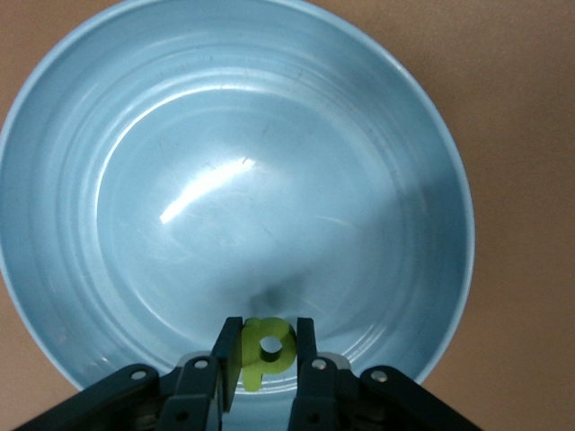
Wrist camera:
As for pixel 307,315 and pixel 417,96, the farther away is pixel 307,315.
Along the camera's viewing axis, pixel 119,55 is 0.136 m out.
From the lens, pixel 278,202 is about 0.155 m away.
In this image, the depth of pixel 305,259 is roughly 0.160 m.
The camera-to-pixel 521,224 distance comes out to 0.151 m.
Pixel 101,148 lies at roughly 0.155 m from the camera.
